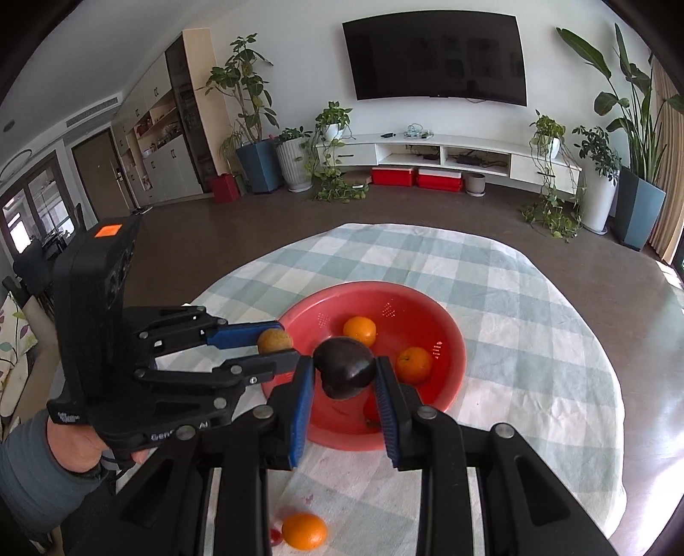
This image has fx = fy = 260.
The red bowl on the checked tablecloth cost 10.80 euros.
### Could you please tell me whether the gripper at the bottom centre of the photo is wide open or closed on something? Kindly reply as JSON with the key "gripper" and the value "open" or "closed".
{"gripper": "closed"}

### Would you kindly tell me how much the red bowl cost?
10.80 euros

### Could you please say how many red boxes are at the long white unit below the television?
There are two red boxes.

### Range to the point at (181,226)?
Approximately 2.4 m

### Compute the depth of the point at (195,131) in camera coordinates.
Approximately 2.4 m

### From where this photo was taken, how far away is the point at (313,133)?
Approximately 2.1 m

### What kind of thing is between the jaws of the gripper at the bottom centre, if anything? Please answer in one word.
Fruit

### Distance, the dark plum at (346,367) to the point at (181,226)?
Approximately 3.0 m

